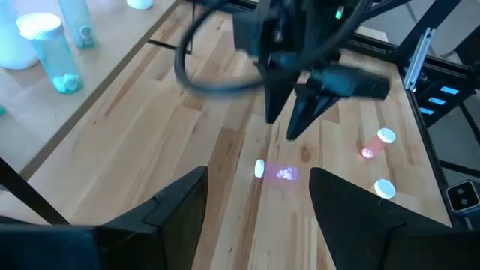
<question>Flicking between left and right images of a stereo camera here, which would appear to jump less: the white cap near (40, 27) or the pink medicine bottle near (385, 137)?
A) the white cap
B) the pink medicine bottle</question>
<answer>B</answer>
<question>If the camera's near clipping plane were pushed steadily outward, which of the pink medicine bottle near (385, 137) or the white cap near (40, 27) would get clipped first?
A) the white cap
B) the pink medicine bottle</question>
<answer>A</answer>
<question>If the pink medicine bottle near (385, 137) were pulled directly toward the white cap near (40, 27), would it move to the right or left in the image?
A) left
B) right</question>
<answer>A</answer>
<question>After rotating the image 180 degrees, is the pink medicine bottle near (385, 137) on the left or right of the white cap near (40, 27)?
A) right
B) left</question>
<answer>B</answer>
